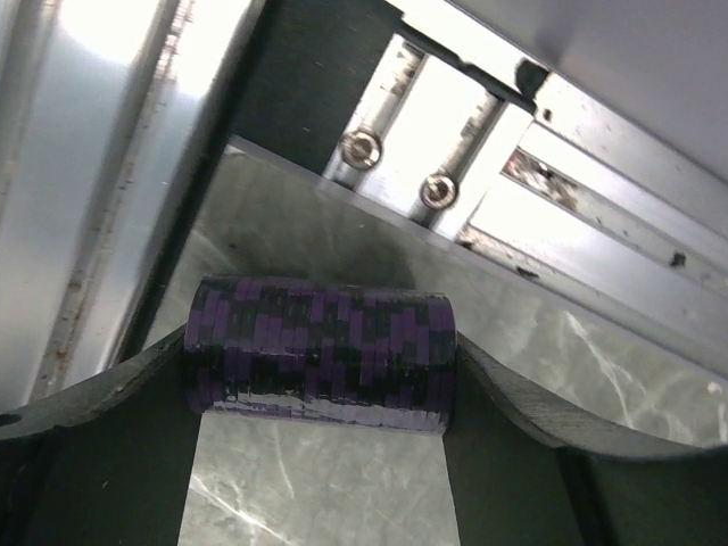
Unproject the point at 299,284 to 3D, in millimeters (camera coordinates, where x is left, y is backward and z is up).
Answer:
(17, -130, -3)

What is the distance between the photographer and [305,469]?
18.8 centimetres

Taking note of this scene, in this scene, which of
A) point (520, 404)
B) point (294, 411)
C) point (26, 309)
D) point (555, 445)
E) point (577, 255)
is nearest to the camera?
point (555, 445)

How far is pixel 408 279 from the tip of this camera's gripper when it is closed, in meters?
0.03

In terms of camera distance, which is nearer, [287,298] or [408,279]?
[287,298]

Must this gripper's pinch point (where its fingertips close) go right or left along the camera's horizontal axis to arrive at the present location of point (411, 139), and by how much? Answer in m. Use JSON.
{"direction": "right", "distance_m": 0.027}

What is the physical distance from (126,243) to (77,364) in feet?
0.15

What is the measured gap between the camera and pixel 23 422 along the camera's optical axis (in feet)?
0.23

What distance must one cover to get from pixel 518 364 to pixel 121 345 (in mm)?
136

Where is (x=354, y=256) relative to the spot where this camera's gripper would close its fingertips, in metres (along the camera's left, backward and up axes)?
(-0.009, -0.004, 0.024)

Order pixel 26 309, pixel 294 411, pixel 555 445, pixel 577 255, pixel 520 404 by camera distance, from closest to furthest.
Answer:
pixel 555 445, pixel 520 404, pixel 294 411, pixel 26 309, pixel 577 255

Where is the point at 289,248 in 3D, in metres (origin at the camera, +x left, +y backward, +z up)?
(0.023, -0.149, 0.007)

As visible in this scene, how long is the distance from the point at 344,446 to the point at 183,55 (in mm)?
142

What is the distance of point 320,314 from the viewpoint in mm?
121

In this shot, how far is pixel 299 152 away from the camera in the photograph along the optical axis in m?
0.15

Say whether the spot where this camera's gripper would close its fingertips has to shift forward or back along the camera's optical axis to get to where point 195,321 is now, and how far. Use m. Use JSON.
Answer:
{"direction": "back", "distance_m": 0.030}

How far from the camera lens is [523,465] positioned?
0.243 ft

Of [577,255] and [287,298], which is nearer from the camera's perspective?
[287,298]

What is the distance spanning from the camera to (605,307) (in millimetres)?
192

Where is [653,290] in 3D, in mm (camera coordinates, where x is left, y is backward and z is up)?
(-111, -192, -7)

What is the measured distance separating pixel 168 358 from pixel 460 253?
96 millimetres

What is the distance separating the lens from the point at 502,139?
6.35 inches

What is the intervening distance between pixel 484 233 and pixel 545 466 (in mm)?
118

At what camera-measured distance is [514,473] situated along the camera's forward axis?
3.06 inches

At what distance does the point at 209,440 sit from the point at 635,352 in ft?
0.52

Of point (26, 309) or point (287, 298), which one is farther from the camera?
point (26, 309)

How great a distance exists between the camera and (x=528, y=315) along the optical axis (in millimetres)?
170
